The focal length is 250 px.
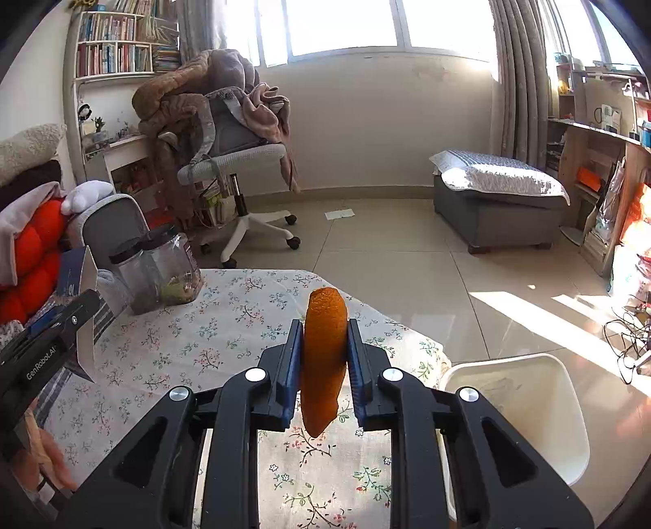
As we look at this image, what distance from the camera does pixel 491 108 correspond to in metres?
1.172

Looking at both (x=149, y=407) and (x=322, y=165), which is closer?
(x=149, y=407)

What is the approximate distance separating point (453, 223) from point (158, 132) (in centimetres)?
150.1

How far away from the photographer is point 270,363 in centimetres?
8.7

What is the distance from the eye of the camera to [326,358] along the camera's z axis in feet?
0.331

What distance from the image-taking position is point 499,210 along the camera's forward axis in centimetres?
84.0

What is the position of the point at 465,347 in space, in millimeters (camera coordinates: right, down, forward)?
(392, 228, 602)

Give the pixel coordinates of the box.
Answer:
(77, 285)

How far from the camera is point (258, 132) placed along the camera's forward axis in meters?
0.942

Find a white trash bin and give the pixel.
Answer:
[525,407]

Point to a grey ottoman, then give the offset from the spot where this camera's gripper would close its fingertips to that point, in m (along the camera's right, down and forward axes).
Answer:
(496,204), offset (0.705, -0.292, 0.709)

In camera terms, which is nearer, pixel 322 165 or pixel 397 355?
pixel 397 355

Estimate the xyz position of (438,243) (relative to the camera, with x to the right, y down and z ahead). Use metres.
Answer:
(0.528, -0.104, 1.089)

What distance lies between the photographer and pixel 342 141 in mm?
1573

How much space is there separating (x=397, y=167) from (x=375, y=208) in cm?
36.9

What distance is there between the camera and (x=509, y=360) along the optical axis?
269 mm

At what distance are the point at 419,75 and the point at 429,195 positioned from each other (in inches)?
33.84

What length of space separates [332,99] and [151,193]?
1353 mm

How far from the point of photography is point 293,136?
5.304 feet

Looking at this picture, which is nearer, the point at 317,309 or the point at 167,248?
the point at 317,309
